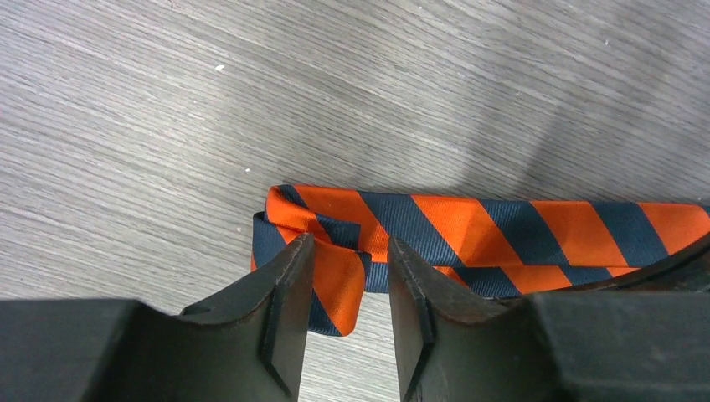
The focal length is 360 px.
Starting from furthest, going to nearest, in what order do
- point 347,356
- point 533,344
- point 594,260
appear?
point 347,356
point 594,260
point 533,344

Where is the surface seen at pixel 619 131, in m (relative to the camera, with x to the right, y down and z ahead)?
(0.126, -0.034, 0.170)

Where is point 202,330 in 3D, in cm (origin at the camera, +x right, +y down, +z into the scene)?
(-1.9, 1.6, 4.5)

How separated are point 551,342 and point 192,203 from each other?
169 millimetres

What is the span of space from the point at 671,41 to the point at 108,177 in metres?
0.261

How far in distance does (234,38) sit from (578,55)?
150 millimetres

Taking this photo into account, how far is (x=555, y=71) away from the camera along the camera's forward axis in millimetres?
161

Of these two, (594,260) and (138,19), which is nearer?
(138,19)

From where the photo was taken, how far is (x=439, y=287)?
9.2cm

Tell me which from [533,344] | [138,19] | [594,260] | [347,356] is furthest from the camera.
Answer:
[347,356]

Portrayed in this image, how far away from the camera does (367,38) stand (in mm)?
153

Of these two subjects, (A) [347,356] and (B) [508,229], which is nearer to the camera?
(B) [508,229]

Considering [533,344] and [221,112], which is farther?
[221,112]

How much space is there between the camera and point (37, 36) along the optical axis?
14.8 cm

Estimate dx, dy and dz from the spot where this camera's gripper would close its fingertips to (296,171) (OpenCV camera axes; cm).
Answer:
(-2.5, -3.3, 2.0)

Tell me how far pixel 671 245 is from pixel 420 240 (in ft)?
0.416

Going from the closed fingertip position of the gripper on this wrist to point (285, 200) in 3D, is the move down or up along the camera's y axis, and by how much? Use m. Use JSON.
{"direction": "up", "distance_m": 0.019}

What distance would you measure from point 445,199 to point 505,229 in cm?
3.2

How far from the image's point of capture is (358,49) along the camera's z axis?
0.155m

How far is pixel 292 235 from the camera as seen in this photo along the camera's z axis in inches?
6.16

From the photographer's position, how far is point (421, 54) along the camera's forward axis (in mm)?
156

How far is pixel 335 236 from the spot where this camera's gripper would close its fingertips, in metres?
0.013

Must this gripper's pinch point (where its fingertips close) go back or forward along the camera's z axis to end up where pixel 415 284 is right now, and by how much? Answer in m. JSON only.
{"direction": "back", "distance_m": 0.056}

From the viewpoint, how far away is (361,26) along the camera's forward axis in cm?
15.2

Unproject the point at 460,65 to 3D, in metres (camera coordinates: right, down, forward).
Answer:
(0.046, -0.060, 0.158)

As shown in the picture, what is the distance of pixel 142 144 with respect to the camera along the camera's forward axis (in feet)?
0.534

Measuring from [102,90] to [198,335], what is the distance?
156mm
